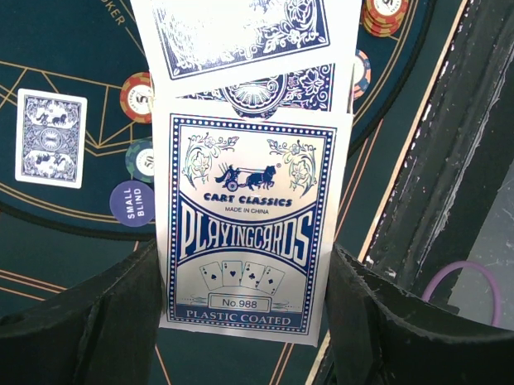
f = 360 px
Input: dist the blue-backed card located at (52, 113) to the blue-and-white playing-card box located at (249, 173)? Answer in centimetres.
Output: About 30.1 centimetres
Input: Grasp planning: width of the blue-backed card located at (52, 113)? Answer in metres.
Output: About 0.063 metres
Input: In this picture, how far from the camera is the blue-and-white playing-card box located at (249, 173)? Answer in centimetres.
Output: About 11.9 centimetres
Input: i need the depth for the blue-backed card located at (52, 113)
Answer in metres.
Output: About 0.337 metres
